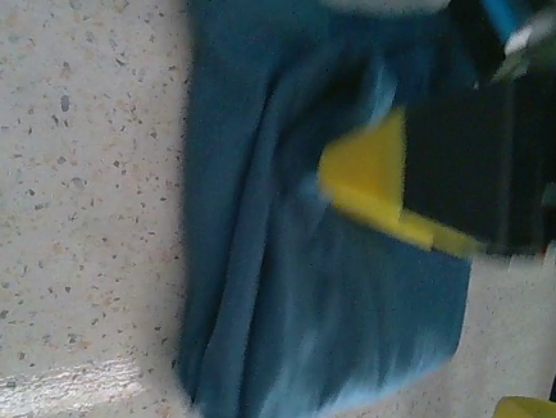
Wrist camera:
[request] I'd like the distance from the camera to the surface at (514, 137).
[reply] 0.167m
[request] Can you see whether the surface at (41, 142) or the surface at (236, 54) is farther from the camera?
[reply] the surface at (236, 54)
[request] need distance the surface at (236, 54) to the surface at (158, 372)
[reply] 0.142m
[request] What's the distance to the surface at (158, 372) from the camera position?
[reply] 0.219m
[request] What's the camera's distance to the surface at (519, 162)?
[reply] 0.170m
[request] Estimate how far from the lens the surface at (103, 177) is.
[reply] 0.185m
